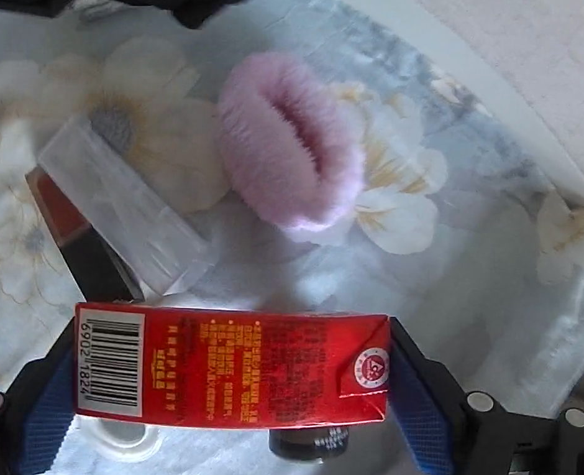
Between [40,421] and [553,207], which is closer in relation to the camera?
[40,421]

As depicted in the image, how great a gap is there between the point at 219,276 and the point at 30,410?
0.108m

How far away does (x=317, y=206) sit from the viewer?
0.431ft

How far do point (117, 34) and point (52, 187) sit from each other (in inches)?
3.87

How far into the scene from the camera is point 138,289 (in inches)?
5.67

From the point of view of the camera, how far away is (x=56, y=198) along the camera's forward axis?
14.0cm

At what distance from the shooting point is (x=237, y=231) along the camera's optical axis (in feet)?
0.545

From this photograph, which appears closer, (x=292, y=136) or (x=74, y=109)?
(x=292, y=136)

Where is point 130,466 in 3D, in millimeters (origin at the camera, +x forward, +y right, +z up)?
(143, -70, -109)

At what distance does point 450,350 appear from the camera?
0.172 meters

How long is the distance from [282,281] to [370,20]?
150 mm

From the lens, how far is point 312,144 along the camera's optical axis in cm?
13.2

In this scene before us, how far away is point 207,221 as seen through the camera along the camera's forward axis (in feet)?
0.541

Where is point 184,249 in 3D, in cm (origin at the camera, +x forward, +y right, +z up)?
(12.6, -3.6, -0.4)

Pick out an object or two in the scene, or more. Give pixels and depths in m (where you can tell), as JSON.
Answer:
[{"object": "fluffy pink sock roll", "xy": [288, 144], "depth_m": 0.130}, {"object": "red milk carton", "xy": [232, 365], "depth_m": 0.087}, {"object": "small black cylinder", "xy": [310, 442], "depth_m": 0.123}, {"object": "clear lid", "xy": [123, 442]}, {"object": "clear plastic box", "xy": [127, 200]}, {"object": "red-and-dark flat pack", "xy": [71, 212]}]

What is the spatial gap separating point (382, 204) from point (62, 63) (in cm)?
18.6

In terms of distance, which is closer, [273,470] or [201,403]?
[201,403]

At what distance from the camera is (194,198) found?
166 mm
